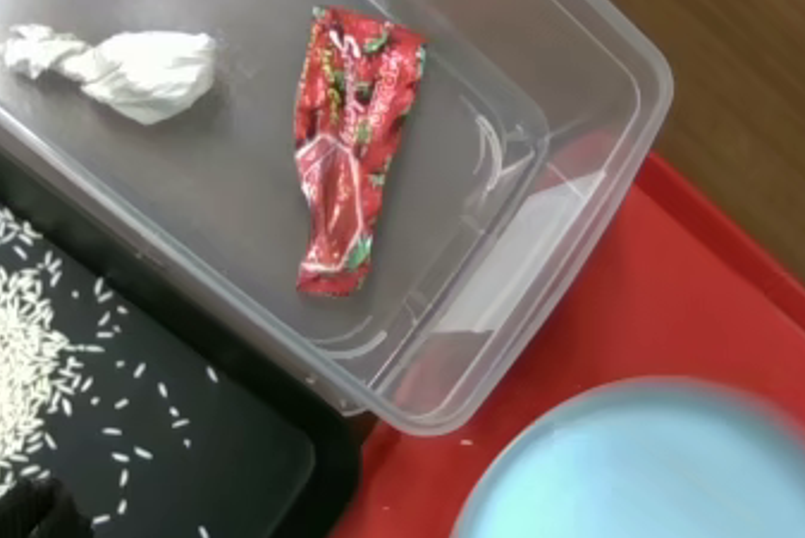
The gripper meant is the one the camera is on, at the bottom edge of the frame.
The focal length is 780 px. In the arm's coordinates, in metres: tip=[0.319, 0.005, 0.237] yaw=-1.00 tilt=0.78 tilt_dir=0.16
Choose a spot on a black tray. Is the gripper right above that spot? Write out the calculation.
Black tray: at (259, 484)
Going straight down, the gripper lands at: (231, 459)
Offset right in the picture ≈ 0.012 m
Offset up in the picture ≈ -0.010 m
Picture right, in the arm's axes = (cos(yaw), sin(yaw)) = (cos(-1.00), sin(-1.00)) = (0.540, -0.841)
Picture up, in the arm's axes = (-sin(yaw), cos(yaw)) = (0.841, 0.540)
Move = offset right × picture right + offset up × picture up = 0.012 × (0.540, -0.841) + (-0.010) × (0.841, 0.540) = (-0.002, -0.015) m
Target = tip + move = (0.319, 0.005) + (-0.002, -0.015) = (0.317, -0.010) m
Length of the move = √((-0.002)² + (-0.015)²) = 0.015 m
Lined up (within 0.02 m)? 0.015 < 0.02, so yes
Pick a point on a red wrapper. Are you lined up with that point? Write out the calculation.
Red wrapper: at (366, 56)
Going straight down, the gripper lands at: (231, 459)
Offset right in the picture ≈ 0.045 m
Offset up in the picture ≈ 0.183 m
Picture right, in the arm's axes = (cos(yaw), sin(yaw)) = (cos(-1.00), sin(-1.00)) = (0.540, -0.841)
Picture up, in the arm's axes = (-sin(yaw), cos(yaw)) = (0.841, 0.540)
Move = offset right × picture right + offset up × picture up = 0.045 × (0.540, -0.841) + 0.183 × (0.841, 0.540) = (0.178, 0.061) m
Target = tip + move = (0.319, 0.005) + (0.178, 0.061) = (0.497, 0.066) m
Length of the move = √(0.178² + 0.061²) = 0.188 m
Lined up (within 0.02 m)? 0.188 ≥ 0.02, so no
